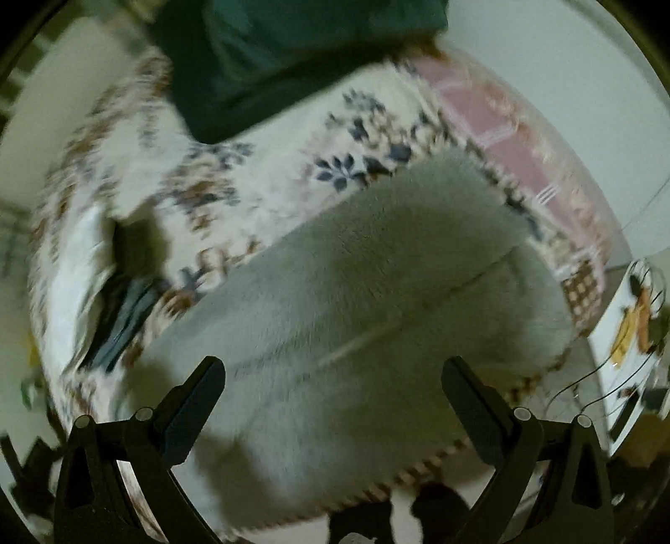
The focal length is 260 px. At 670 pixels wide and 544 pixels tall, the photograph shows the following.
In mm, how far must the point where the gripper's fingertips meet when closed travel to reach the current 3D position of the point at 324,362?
188

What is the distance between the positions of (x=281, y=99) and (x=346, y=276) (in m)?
0.294

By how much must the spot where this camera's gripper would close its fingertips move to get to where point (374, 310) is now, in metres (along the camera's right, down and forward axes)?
(0.048, -0.002, 0.177)

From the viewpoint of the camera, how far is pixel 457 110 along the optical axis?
32.9cm

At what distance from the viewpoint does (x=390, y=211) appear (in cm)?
32.7

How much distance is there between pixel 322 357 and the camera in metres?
0.308

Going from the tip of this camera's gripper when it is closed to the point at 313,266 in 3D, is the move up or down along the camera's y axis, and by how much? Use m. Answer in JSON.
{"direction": "up", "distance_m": 0.056}

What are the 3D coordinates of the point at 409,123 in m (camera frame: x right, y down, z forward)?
(0.120, -0.251, 0.339)

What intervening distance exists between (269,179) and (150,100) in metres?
0.533

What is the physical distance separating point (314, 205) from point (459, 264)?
20.9 cm

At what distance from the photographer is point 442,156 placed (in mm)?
327

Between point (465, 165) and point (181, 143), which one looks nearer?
point (465, 165)

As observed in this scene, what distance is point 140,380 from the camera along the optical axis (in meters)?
0.353

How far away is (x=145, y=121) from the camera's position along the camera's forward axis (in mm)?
424

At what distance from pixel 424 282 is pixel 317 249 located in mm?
142

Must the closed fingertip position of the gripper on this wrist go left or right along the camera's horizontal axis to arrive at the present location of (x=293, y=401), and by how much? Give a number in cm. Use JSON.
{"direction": "left", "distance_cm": 5.3}

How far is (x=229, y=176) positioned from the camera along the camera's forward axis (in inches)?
14.60

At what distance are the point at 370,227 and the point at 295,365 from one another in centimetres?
20.2

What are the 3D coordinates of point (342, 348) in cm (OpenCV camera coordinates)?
(1.1, 8.1, 30.5)

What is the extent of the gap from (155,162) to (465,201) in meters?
0.584

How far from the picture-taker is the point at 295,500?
0.931ft

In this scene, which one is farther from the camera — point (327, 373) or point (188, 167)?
point (188, 167)

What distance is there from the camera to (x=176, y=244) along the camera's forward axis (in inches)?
14.79

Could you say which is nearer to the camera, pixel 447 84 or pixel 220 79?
pixel 220 79

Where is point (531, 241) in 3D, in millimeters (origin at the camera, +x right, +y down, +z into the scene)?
(281, -58, 284)
